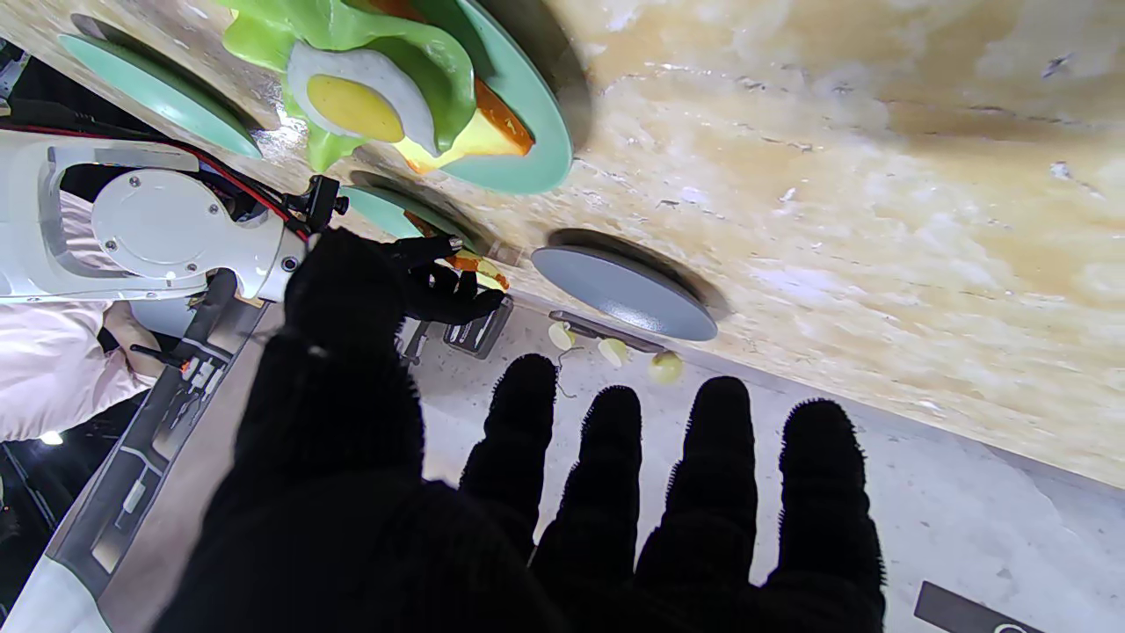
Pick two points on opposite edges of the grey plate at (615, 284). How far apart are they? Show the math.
Real size ≈ 16.7 cm
Edges: (535, 252), (716, 327)
Size in pixels = √((716 − 535)² + (327 − 252)²) = 196 px
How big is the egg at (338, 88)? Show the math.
Real size ≈ 6.8 cm
Edges: (287, 77), (429, 109)
Size in pixels = √((429 − 287)² + (109 − 77)²) = 146 px
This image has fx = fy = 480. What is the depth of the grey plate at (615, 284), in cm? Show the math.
Depth = focal length × real size ÷ size in pixels = 480 × 16.7 ÷ 196 = 40.9 cm
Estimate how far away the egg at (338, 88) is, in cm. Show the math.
Depth = focal length × real size ÷ size in pixels = 480 × 6.8 ÷ 146 = 22.4 cm
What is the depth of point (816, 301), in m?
0.315
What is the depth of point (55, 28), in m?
0.466
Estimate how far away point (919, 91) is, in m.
0.144
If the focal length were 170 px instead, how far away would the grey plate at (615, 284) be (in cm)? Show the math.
Depth = focal length × real size ÷ size in pixels = 170 × 16.7 ÷ 196 = 14.5 cm
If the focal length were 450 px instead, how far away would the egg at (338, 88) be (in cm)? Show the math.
Depth = focal length × real size ÷ size in pixels = 450 × 6.8 ÷ 146 = 21.0 cm
